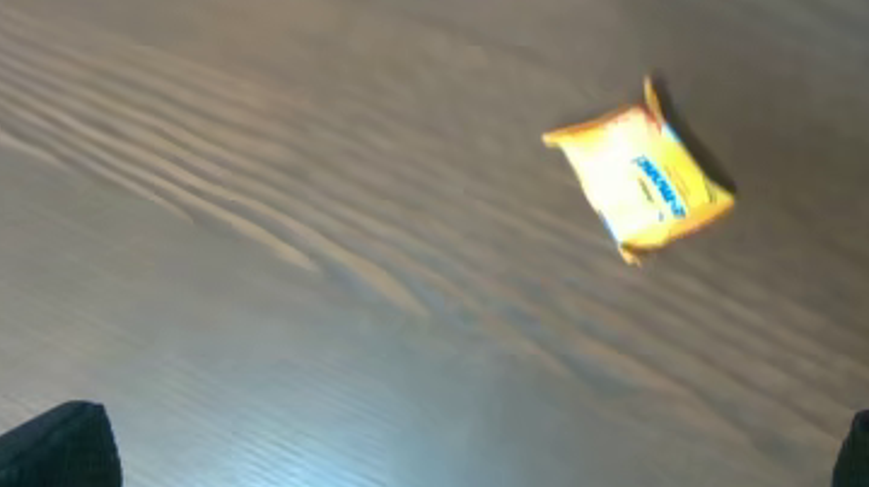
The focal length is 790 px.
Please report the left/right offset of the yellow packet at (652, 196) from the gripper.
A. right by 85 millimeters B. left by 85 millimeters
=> A. right by 85 millimeters
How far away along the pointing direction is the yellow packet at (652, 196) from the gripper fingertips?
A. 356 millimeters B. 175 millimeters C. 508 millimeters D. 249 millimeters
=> D. 249 millimeters
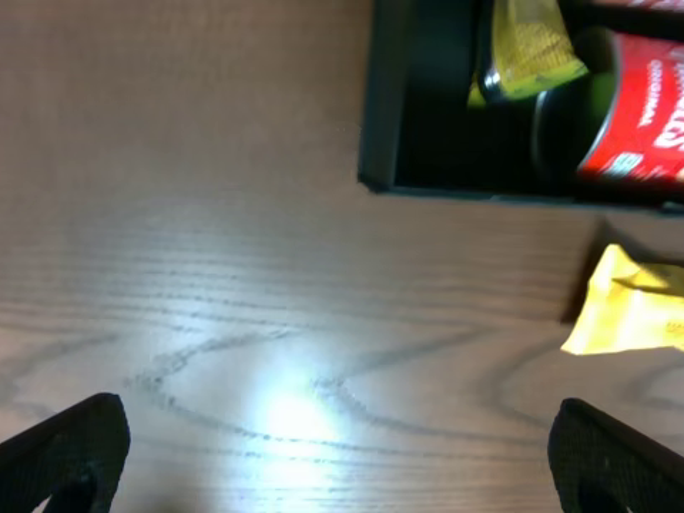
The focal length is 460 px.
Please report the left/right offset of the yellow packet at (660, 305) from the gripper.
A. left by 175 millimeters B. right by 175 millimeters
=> B. right by 175 millimeters
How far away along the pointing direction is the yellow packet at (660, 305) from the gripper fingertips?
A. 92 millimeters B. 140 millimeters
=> B. 140 millimeters
